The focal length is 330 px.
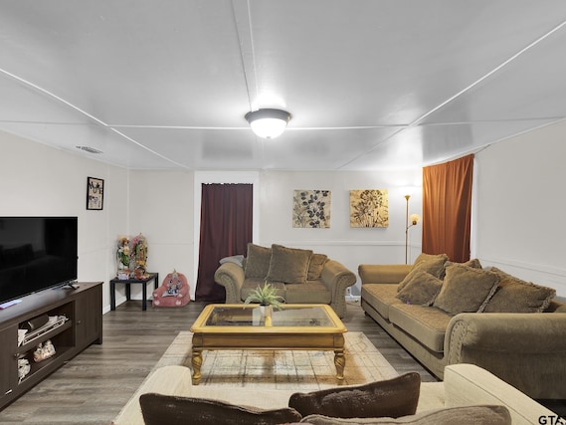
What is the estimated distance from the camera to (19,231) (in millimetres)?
2704

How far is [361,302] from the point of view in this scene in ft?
15.9

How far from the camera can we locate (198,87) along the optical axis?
195 cm

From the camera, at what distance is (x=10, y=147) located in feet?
10.0

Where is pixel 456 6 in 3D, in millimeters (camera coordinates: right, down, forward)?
(626, -747, 1237)

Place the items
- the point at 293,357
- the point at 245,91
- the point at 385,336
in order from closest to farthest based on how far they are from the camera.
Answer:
the point at 245,91 → the point at 293,357 → the point at 385,336

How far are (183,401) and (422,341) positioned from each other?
2512mm

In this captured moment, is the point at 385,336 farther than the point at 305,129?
Yes

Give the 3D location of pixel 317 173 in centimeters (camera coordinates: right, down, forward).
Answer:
(59, -67, 580)

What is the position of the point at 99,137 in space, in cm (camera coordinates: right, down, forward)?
(-182, -74, 325)

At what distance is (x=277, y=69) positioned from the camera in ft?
5.64

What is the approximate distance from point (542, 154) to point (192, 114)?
10.3ft

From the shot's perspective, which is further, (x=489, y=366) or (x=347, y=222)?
(x=347, y=222)

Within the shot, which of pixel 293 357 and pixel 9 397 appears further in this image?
pixel 293 357

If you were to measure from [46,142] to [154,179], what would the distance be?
217cm

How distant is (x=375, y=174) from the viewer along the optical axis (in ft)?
19.1

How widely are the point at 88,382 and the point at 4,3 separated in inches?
111

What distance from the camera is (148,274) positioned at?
5320 mm

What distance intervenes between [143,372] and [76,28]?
2.79 metres

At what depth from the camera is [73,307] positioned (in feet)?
10.5

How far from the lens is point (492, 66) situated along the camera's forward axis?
1.74 meters

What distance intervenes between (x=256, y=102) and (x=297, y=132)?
0.92m

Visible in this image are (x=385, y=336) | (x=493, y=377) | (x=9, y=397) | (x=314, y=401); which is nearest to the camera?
(x=314, y=401)
